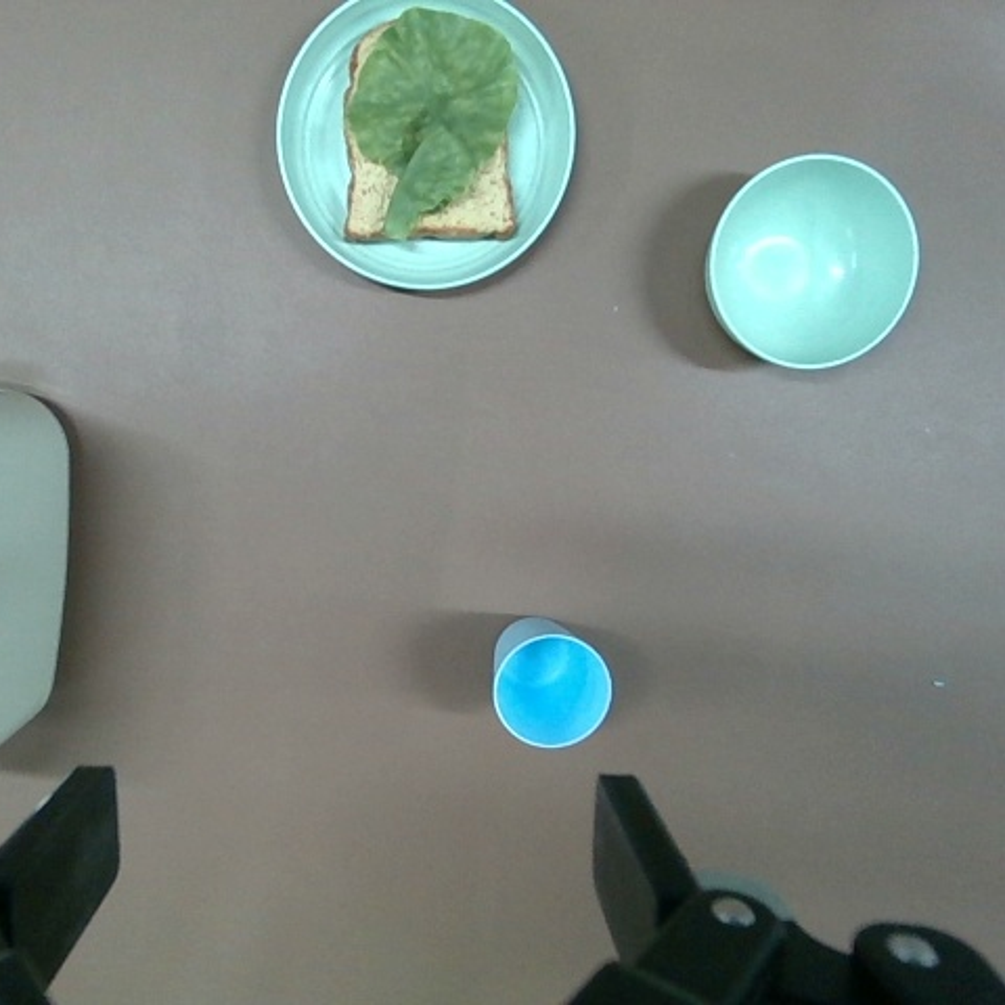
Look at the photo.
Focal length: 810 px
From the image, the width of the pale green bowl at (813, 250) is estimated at 13.1 centimeters.
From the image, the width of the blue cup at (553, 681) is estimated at 8.2 centimeters.
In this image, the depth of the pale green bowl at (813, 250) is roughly 55.8 centimeters.
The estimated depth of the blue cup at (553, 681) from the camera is 59.0 centimeters.
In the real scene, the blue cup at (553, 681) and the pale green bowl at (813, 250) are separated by 35.2 centimeters, point to point.
